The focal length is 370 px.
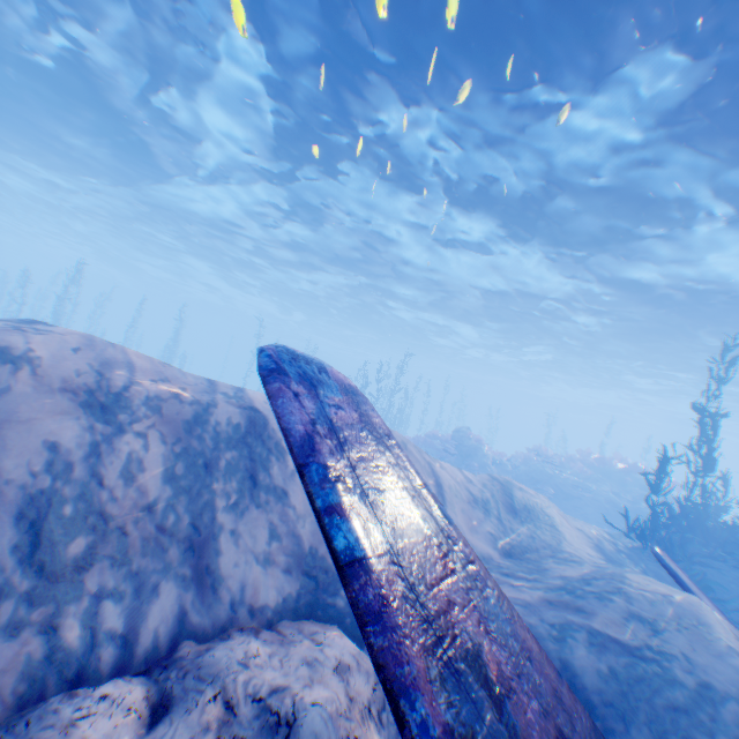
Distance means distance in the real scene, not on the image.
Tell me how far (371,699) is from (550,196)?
51.0ft

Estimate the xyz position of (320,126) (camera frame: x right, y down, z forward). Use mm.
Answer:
(-1783, -8829, 13422)

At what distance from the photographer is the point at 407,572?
9.39ft

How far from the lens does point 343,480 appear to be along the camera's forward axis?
304 centimetres

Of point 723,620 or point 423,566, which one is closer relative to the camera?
point 423,566

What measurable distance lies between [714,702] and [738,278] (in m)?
18.1

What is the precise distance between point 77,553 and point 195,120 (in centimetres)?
1719

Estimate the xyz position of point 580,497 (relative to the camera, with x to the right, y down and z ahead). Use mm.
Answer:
(11994, 7262, 21031)

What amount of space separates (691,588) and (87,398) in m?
9.77

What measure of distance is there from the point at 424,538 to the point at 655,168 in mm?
13616

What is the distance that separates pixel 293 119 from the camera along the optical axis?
44.1 feet

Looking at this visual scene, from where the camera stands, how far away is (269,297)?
152ft

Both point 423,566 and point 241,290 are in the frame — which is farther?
point 241,290

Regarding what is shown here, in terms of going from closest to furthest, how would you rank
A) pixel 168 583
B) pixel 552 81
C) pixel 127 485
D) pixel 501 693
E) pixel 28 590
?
1. pixel 501 693
2. pixel 28 590
3. pixel 168 583
4. pixel 127 485
5. pixel 552 81

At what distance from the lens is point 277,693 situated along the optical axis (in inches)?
120

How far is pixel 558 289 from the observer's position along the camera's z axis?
69.8 ft

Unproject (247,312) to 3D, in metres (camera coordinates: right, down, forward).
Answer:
(-21.16, -9.93, 64.19)

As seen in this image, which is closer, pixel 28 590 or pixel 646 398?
pixel 28 590

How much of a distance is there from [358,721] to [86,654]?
2387 millimetres

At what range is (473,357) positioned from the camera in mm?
48031

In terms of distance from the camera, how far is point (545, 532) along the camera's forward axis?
830 cm

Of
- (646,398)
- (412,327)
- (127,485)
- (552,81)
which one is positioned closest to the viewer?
(127,485)

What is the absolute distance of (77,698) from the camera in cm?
281
